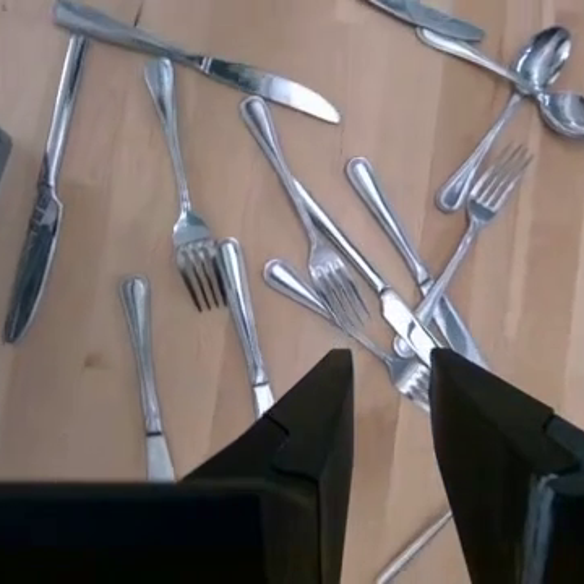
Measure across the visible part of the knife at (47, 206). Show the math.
True size ≈ 21.8 cm
Edge pixels: (18, 339), (85, 40)
Size in pixels = sqrt((85 - 18)^2 + (339 - 40)^2) = 306 px
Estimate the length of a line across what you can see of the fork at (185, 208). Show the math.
True size ≈ 18.7 cm
Edge pixels: (153, 60), (207, 309)
Size in pixels = sqrt((207 - 153)^2 + (309 - 60)^2) = 255 px
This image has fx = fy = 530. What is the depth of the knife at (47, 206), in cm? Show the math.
Depth = focal length * true size / size in pixels = 530 * 21.8 / 306 = 37.8 cm
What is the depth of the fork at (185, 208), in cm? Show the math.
Depth = focal length * true size / size in pixels = 530 * 18.7 / 255 = 38.9 cm
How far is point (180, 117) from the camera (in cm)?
39.1
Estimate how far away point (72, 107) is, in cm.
37.5
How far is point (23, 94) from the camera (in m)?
0.37
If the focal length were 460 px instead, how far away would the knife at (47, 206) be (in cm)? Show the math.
Depth = focal length * true size / size in pixels = 460 * 21.8 / 306 = 32.8 cm
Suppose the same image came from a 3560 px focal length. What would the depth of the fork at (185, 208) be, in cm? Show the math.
Depth = focal length * true size / size in pixels = 3560 * 18.7 / 255 = 261.1 cm
